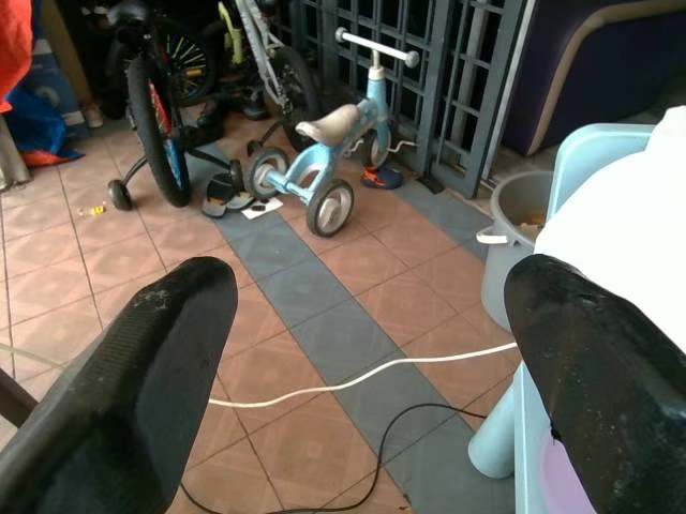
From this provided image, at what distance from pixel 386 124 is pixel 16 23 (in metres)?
1.208

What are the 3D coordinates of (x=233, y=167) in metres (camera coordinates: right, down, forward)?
(-0.358, -0.279, 1.356)

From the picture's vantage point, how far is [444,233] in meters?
1.274

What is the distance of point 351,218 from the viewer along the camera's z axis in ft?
4.339

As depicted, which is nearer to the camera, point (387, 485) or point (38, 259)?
point (387, 485)

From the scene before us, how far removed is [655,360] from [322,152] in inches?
49.61

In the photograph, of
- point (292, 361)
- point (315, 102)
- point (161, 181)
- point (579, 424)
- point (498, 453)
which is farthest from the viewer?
point (315, 102)

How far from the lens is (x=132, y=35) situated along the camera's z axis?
3.930ft

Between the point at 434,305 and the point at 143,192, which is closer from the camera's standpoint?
the point at 434,305

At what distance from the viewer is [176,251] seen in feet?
4.016

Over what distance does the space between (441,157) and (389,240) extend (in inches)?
14.21

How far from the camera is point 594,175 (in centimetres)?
42.5

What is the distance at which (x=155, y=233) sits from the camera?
127.5cm

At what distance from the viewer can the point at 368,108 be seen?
52.47 inches

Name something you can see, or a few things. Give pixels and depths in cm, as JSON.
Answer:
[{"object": "bucket", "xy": [512, 230], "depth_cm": 84.8}]

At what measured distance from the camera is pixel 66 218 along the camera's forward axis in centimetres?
131.8

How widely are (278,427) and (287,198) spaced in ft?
2.467

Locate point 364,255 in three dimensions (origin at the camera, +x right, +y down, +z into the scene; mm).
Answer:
(50, -3, 1208)
